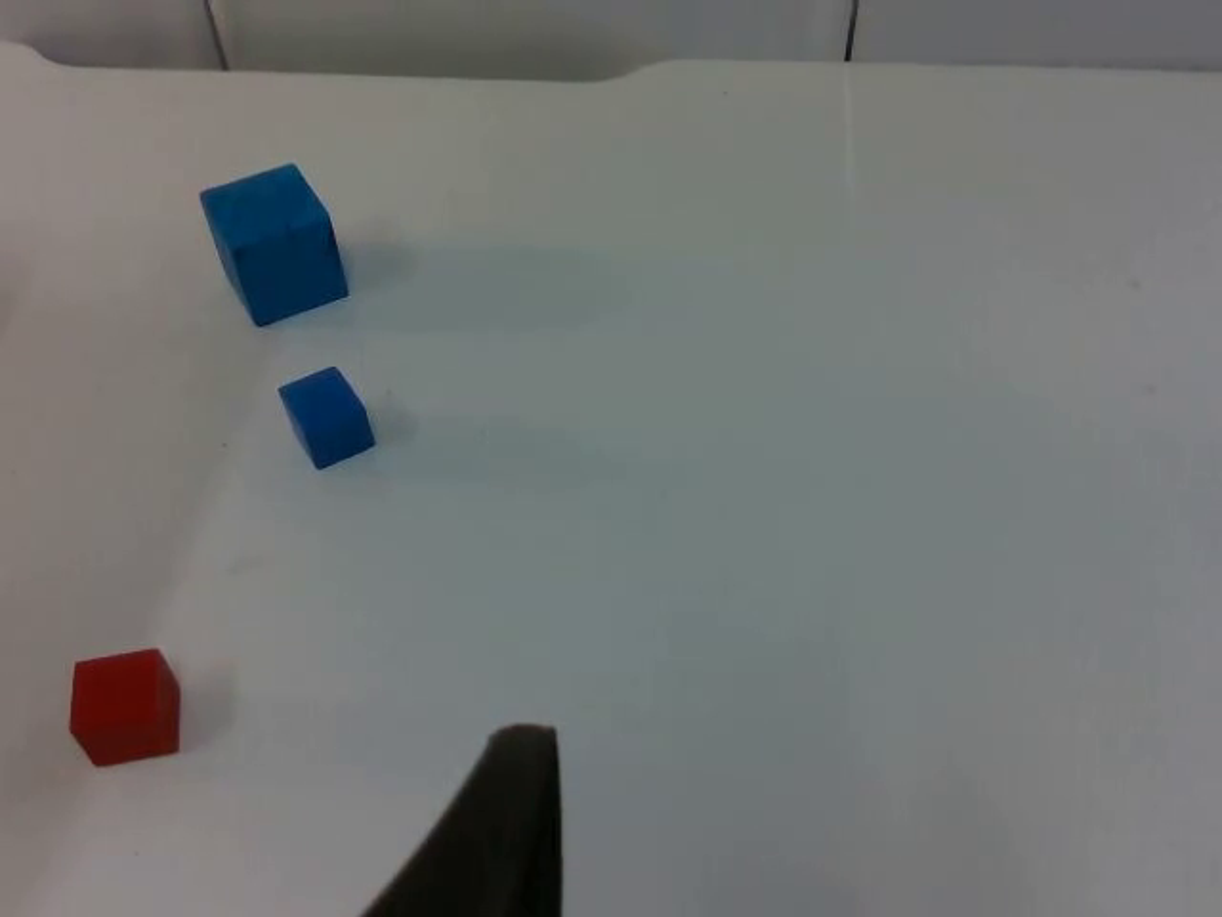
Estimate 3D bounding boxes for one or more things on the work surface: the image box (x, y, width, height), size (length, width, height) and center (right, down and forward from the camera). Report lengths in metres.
1. red cube: [71, 650, 108, 116]; [0.032, 0.029, 0.029]; [-0.173, 0.092, 0.422] m
2. blue cube: [279, 367, 95, 103]; [0.031, 0.030, 0.028]; [-0.127, -0.017, 0.520] m

